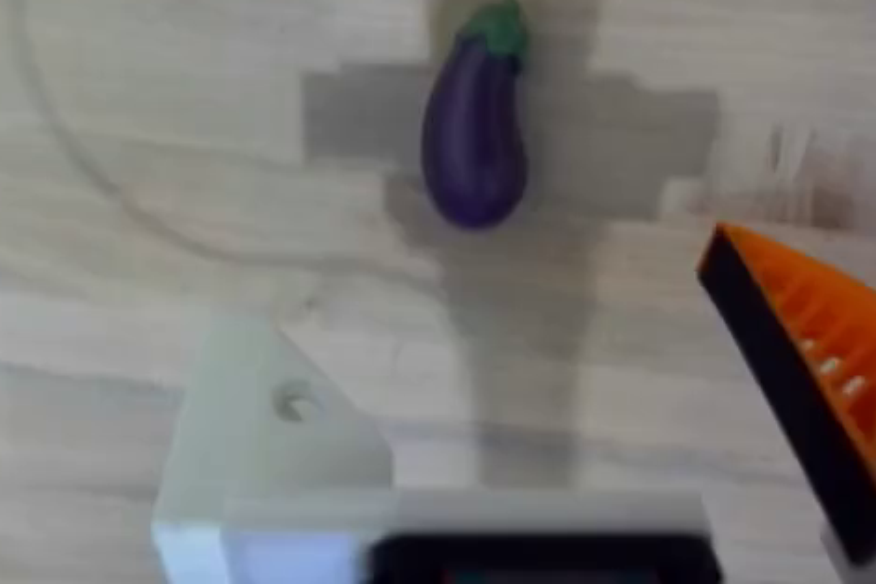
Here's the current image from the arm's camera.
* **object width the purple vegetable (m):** 0.038
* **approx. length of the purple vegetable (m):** 0.088
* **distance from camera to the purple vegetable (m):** 0.271
